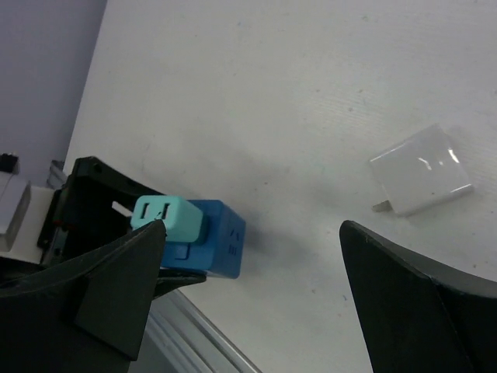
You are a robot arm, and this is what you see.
Q1. Seen in this image, does the teal plug lie right or left of the gripper?
A1. left

Q2. The blue cube socket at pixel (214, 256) left of gripper? Answer yes or no.
A2. yes

Q3. do the fingertips undershoot the teal plug when the gripper goes 8.7 cm forward? Answer yes or no.
A3. no

